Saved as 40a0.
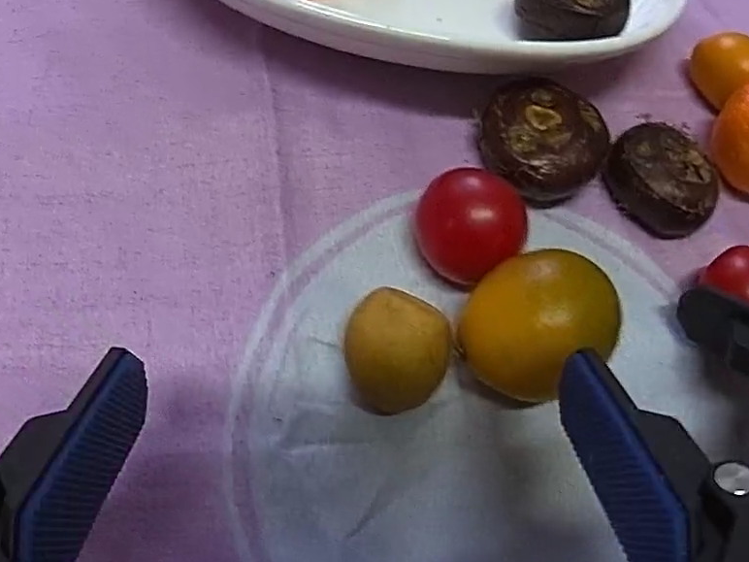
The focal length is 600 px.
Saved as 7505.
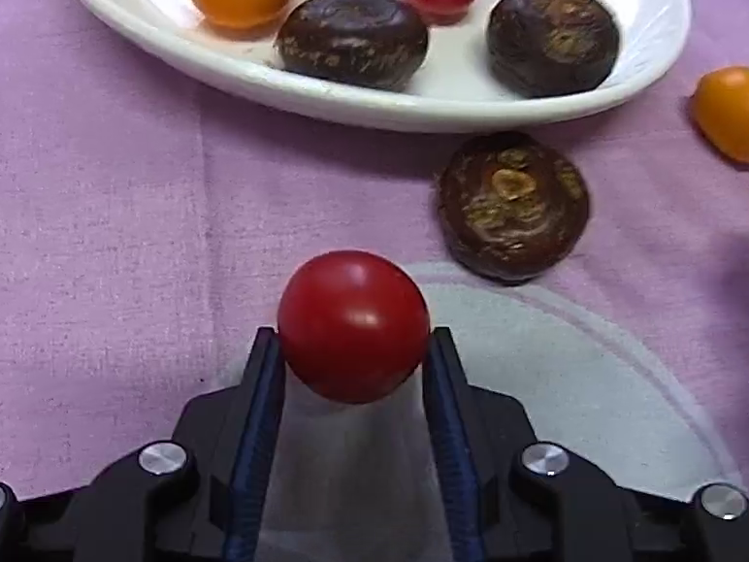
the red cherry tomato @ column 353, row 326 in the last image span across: 3 centimetres
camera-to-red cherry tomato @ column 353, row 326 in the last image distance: 11 centimetres
